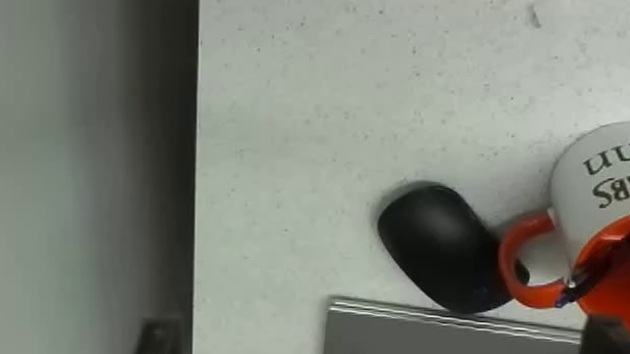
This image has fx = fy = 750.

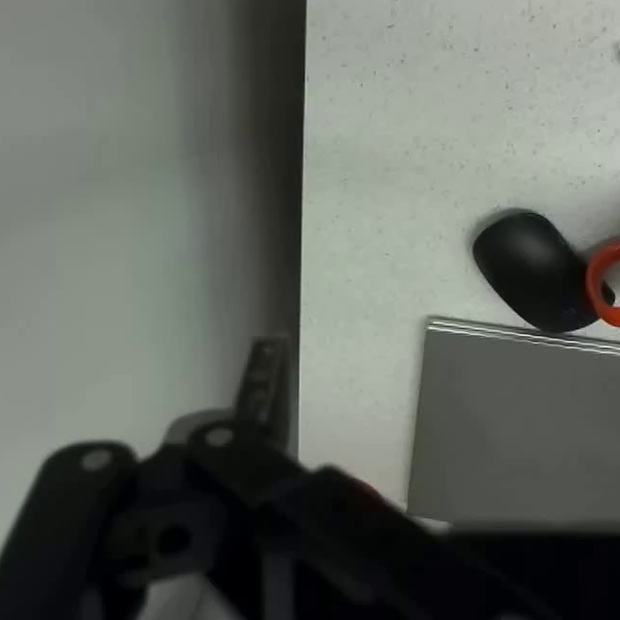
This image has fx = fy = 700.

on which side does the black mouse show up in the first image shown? right
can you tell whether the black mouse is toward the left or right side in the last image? right
